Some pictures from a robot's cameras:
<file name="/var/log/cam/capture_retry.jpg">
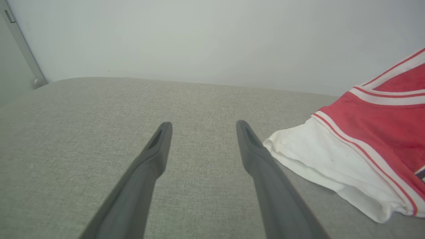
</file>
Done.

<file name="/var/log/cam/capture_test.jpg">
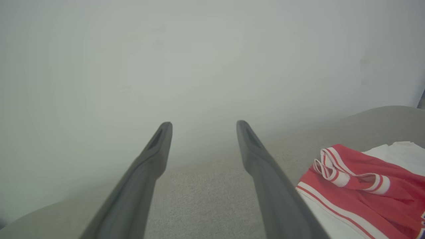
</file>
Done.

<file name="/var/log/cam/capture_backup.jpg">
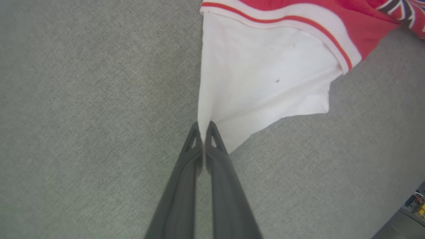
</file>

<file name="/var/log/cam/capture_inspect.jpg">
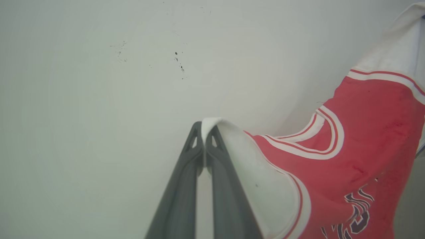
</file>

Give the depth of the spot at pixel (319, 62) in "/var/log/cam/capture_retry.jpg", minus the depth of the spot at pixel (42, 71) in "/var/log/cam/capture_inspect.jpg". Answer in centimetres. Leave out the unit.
26.0

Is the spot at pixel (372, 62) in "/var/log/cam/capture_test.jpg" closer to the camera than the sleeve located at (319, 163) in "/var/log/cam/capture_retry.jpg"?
No

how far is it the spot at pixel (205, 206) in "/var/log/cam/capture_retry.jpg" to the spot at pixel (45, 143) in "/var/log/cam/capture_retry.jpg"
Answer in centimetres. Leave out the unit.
21.4

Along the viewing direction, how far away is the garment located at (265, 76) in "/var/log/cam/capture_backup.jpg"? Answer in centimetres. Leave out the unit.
14.7

